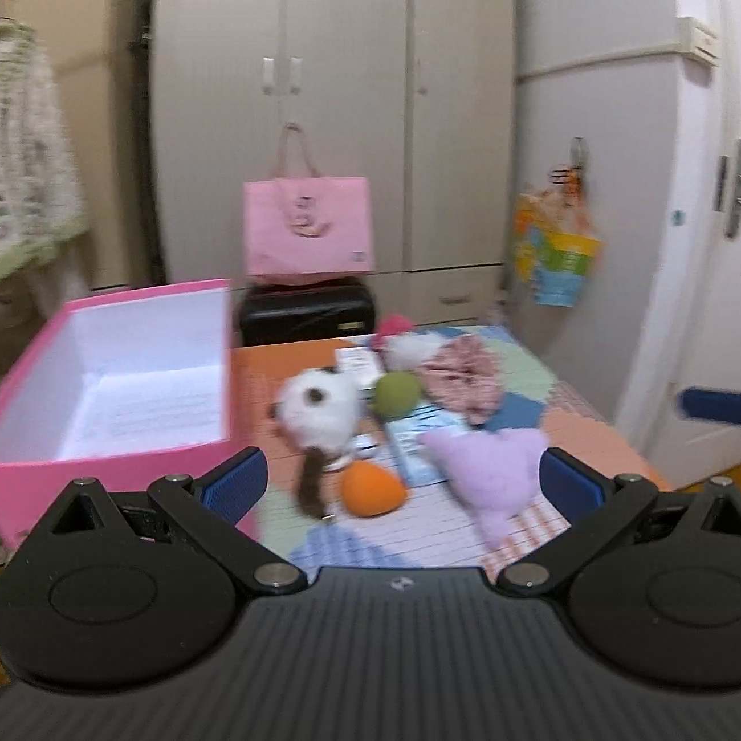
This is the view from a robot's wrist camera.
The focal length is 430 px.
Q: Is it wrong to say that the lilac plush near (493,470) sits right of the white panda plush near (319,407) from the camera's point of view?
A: no
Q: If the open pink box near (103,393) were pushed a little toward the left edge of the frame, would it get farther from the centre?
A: yes
